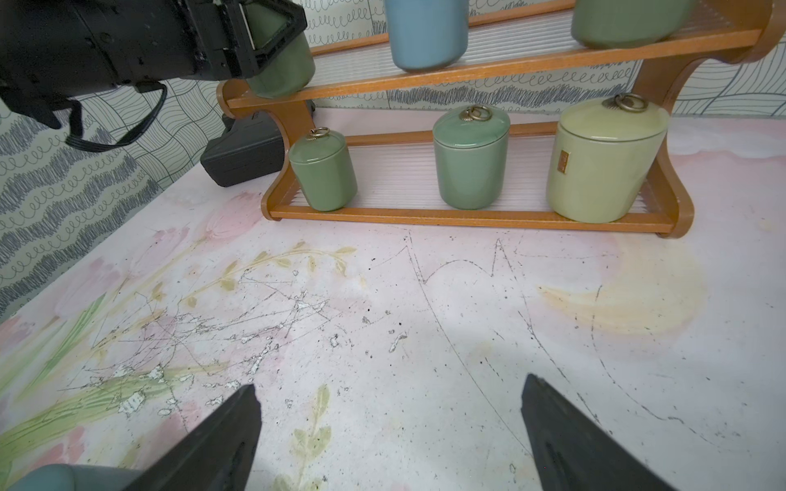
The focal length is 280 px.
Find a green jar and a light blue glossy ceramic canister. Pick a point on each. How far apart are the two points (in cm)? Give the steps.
Green jar: pixel (320, 162), depth ~ 32.6 cm
Light blue glossy ceramic canister: pixel (427, 24), depth ~ 23.1 cm
Gap in the image plane ~ 14.0 cm
Depth gap = 32.6 - 23.1 = 9.5 cm
Total distance = sqrt(gap in the image plane**2 + depth gap**2) = sqrt(14.0**2 + 9.5**2) = 16.9 cm
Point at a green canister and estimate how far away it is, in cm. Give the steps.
Position in the image: (470, 131)
Opposite edges: (435, 153), (505, 161)
Apparent size = sqrt((505 - 435)**2 + (161 - 153)**2) = 70 px
Physical size ~ 7.5 cm
Depth = focal length * physical size / apparent size = 280 * 7.5 / 70 = 30.0 cm
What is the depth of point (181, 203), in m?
0.527
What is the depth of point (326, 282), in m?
0.337
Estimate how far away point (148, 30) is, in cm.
19.6
